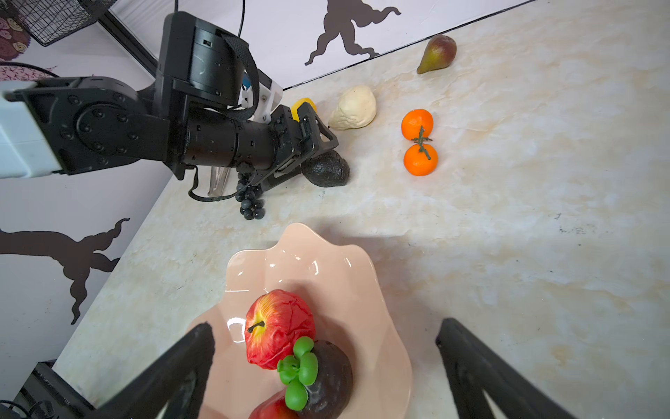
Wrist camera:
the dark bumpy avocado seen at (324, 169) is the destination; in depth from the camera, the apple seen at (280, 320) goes farther
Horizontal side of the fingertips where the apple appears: left
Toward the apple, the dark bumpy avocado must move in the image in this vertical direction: down.
